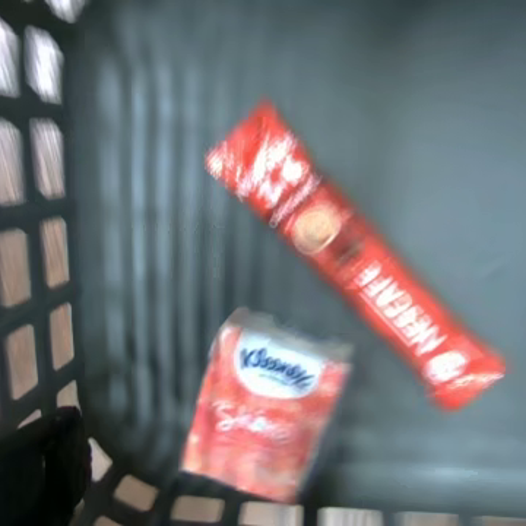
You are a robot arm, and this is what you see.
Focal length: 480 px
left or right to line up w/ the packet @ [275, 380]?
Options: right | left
left
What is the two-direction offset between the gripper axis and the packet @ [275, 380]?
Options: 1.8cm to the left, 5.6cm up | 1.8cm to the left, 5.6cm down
1.8cm to the left, 5.6cm down
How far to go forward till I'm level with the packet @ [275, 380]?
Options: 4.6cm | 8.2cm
8.2cm
